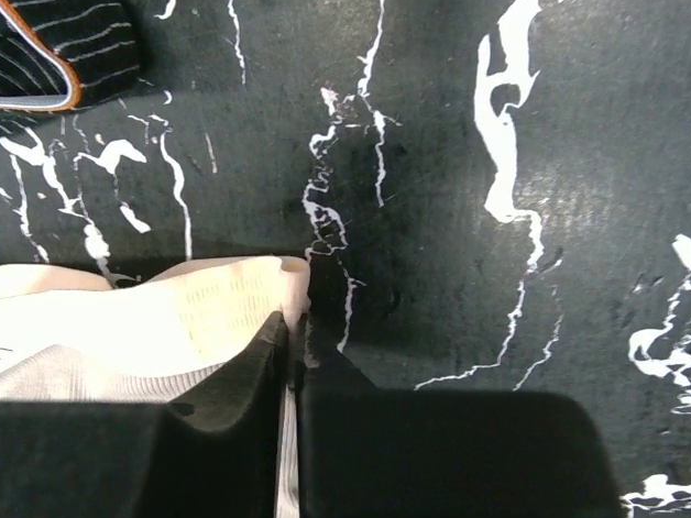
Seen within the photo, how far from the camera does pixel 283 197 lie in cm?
13.6

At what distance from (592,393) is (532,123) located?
8.5 centimetres

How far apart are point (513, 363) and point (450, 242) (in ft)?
0.15

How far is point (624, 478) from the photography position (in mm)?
160

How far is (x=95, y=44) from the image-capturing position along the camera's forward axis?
10.2 cm

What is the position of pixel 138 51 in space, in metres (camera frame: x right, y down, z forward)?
(-0.053, -0.053, 0.118)

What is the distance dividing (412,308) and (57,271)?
4.78 inches

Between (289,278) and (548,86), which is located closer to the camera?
(548,86)

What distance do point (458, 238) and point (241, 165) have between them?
0.208ft

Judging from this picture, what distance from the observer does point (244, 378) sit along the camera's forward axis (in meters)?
0.09

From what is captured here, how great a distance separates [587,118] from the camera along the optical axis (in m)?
0.11

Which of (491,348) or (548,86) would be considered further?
(491,348)

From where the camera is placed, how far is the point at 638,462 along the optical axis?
0.511ft

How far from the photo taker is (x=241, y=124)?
12.8 centimetres

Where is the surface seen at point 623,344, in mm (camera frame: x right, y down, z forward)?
(78, 24, 138)

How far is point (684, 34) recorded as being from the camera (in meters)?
0.10

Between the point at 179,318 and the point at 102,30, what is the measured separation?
0.277ft

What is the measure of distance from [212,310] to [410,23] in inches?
3.91

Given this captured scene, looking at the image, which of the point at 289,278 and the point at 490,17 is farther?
the point at 289,278

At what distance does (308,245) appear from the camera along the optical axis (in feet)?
0.46

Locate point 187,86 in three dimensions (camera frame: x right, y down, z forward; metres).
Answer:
(-0.043, -0.046, 0.126)
